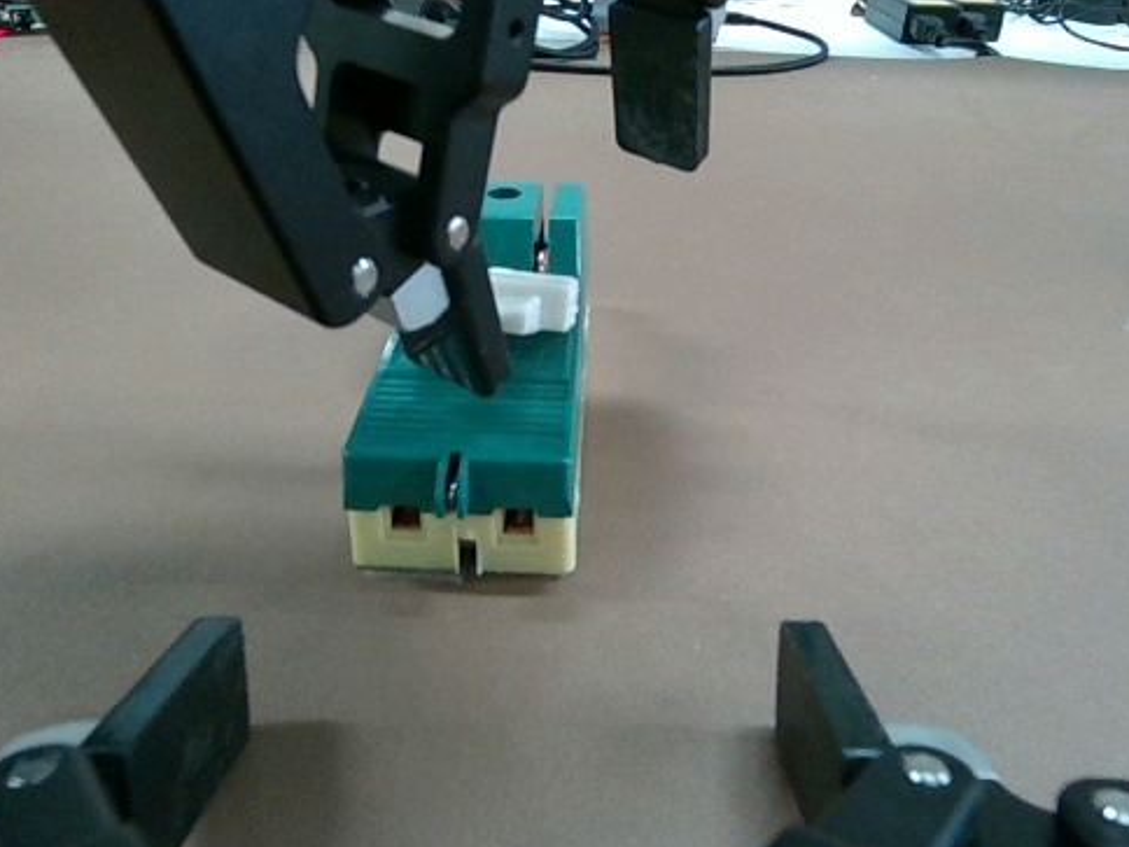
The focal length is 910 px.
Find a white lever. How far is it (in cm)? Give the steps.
Position in the image: (533, 302)
Opposite edges: (534, 274), (534, 332)
Size in the image = 332 - 274 = 58 px
Actual size ≈ 1.3 cm
Depth = focal length · actual size / size in the image = 910 · 1.3 / 58 = 20.4 cm
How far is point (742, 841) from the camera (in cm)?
13.2
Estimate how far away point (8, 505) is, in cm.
19.4
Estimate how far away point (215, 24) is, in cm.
9.7
